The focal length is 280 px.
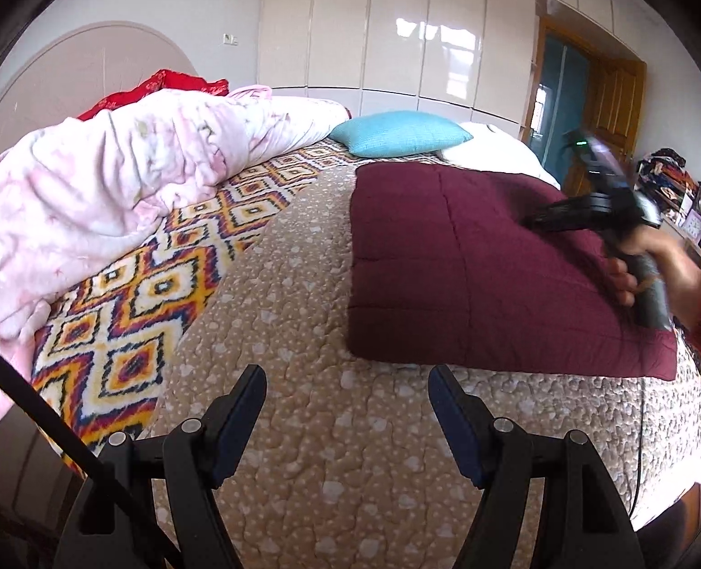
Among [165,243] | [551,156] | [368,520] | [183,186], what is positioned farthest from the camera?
[551,156]

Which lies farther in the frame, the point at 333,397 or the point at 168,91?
the point at 168,91

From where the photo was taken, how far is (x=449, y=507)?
0.135 metres

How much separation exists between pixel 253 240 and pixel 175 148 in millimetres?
289

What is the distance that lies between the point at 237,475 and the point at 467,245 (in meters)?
0.289

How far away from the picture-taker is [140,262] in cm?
33.2

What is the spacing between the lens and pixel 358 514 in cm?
13.4

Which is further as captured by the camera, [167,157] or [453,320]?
[167,157]

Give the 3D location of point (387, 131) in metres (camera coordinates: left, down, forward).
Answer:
(-0.114, -0.475, 0.770)

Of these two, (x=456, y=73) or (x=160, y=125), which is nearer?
(x=160, y=125)

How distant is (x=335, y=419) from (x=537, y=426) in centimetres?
18.0

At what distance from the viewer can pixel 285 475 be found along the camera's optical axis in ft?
0.495

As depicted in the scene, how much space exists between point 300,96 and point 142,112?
1.850 meters

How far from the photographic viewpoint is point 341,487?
148 mm

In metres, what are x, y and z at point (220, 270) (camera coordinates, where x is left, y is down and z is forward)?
(0.164, -0.019, 0.326)

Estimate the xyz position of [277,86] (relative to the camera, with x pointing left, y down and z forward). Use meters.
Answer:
(0.568, -1.573, 1.754)

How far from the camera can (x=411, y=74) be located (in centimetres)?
158.4

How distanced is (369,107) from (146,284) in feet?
6.736

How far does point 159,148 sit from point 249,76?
1.878 meters

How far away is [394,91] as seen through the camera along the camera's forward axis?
169.7cm

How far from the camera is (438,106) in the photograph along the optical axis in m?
1.719

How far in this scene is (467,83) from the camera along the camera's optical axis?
5.082ft

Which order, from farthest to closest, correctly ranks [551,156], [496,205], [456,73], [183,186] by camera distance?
[551,156] > [456,73] > [183,186] > [496,205]
